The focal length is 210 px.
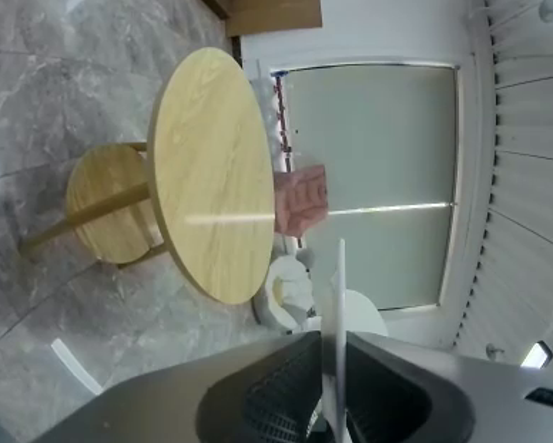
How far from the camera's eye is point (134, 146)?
0.703 metres

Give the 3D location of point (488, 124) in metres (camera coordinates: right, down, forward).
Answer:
(2.250, -1.137, 1.540)

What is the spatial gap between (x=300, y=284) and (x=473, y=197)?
7.825 feet

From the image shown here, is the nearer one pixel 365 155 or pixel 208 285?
pixel 208 285

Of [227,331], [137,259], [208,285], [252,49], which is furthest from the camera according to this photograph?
[252,49]

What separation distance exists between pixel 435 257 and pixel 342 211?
4.943ft

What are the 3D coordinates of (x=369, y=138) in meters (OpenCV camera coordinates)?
(1.021, -0.960, 2.199)

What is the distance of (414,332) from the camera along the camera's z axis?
270.3 centimetres

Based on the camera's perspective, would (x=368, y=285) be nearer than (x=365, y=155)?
No

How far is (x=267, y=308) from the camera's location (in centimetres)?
209.1

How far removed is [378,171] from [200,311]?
7.386 ft

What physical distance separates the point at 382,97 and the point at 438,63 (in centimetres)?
82.3

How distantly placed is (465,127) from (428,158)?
607 mm

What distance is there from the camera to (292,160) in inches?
96.21

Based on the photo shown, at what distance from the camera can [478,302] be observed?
200.3 cm

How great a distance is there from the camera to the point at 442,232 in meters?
2.300

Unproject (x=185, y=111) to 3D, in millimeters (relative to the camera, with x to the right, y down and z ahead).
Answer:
(-142, -164, 310)

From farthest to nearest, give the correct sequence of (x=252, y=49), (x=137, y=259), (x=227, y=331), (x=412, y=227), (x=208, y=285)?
(x=412, y=227), (x=252, y=49), (x=227, y=331), (x=137, y=259), (x=208, y=285)

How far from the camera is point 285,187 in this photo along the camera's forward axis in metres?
1.934

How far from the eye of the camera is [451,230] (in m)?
2.240

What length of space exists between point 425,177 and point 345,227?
1.184 m

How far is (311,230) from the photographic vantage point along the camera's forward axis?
8.785 ft
